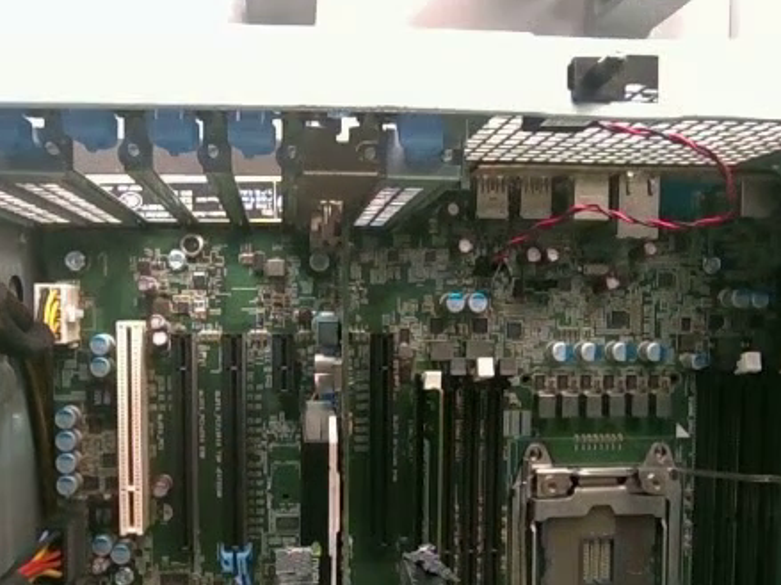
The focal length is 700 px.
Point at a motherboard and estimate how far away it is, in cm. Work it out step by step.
Pixel: (392, 345)
Edge pixels: (83, 517), (696, 434)
Size in the image = sqrt((696 - 83)^2 + (517 - 434)^2) = 619 px
Real size: about 26.6 cm
Distance from the camera = focal length * real size / size in the image = 700 * 26.6 / 619 = 30.1 cm
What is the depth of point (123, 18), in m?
0.29
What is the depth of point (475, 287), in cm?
29.6
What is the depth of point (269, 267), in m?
0.29
